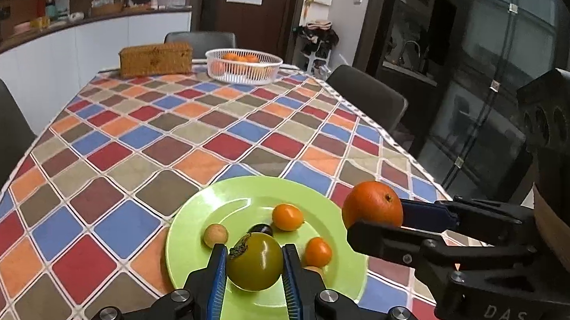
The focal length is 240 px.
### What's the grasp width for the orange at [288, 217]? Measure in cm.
3.6 cm

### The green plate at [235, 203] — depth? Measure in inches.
11.8 in

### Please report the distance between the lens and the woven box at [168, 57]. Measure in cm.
68.5 cm

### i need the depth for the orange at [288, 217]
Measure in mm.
271 mm

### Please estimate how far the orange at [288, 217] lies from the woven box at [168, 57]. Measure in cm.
70.5 cm

